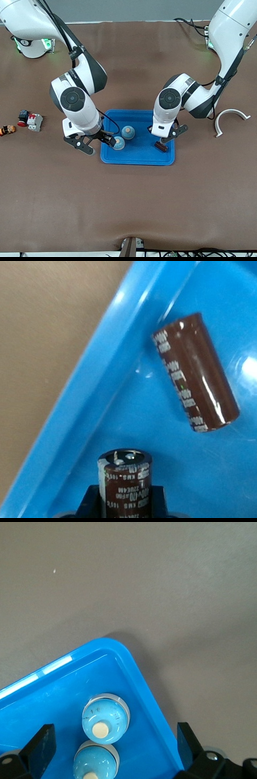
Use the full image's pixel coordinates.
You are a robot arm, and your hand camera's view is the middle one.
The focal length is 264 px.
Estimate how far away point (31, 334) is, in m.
0.169
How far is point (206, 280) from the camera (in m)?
0.152
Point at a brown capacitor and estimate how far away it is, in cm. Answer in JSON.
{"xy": [125, 479], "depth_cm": 13.4}
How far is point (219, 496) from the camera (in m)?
0.182
